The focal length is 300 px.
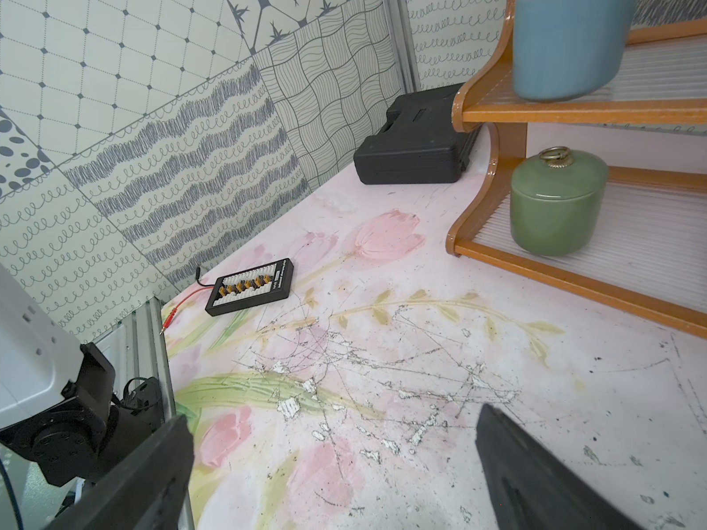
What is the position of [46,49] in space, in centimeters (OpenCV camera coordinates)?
(-40.9, -26.7, 35.9)

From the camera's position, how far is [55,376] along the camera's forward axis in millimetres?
233

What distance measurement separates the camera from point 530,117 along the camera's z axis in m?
0.259

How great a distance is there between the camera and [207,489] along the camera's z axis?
29.5cm

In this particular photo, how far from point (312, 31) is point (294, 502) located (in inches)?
26.79

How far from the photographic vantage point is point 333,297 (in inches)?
16.31

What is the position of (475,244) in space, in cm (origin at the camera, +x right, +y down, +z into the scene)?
(14.3, -2.3, 36.4)

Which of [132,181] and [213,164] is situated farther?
[213,164]

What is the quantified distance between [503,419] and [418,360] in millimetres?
238

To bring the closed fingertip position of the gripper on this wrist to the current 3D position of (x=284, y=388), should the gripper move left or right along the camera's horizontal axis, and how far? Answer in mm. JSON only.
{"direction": "left", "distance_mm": 76}

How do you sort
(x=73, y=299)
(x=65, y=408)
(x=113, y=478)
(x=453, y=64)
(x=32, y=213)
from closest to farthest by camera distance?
(x=113, y=478) → (x=65, y=408) → (x=32, y=213) → (x=73, y=299) → (x=453, y=64)

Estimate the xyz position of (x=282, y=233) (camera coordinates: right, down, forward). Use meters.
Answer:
(-0.140, -0.057, 0.566)

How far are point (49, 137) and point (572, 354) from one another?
2.253 ft

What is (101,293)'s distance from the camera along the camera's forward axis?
1.676 feet

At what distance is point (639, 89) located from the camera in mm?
239

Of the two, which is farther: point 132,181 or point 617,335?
point 132,181

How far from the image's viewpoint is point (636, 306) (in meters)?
0.265

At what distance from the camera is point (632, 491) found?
0.704 feet

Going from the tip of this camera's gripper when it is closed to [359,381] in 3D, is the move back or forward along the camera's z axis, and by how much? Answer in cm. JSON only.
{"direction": "forward", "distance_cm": 22.7}

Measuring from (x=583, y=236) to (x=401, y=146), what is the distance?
0.951ft

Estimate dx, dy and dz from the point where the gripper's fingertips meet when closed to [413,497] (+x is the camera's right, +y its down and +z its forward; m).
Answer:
(0.053, 0.124, 0.149)

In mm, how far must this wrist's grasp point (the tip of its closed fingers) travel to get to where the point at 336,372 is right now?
251

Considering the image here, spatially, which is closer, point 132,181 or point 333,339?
point 333,339

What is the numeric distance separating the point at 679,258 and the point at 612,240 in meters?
0.049

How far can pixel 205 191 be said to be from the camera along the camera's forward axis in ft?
1.793

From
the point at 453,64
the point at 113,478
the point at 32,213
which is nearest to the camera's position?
the point at 113,478

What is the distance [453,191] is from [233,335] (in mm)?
397
